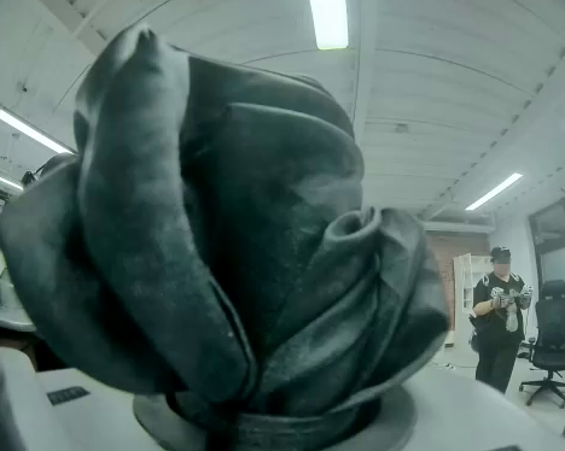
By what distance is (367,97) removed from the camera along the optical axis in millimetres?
1411

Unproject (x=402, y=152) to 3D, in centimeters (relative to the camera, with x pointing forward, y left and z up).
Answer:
(221.8, -161.6, 103.3)

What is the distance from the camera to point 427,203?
10.690ft

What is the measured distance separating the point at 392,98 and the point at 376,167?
1.16 meters

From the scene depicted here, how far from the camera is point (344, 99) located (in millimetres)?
1664

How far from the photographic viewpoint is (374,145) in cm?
220.0

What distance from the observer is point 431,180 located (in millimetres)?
2594

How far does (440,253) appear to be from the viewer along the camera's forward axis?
133.02 inches

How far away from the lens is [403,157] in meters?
2.29

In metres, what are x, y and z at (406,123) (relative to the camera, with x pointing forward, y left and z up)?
(1.786, -1.395, 1.204)

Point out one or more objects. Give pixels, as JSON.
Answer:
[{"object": "umbrella", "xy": [229, 246]}]

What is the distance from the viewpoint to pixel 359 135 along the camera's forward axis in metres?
1.85
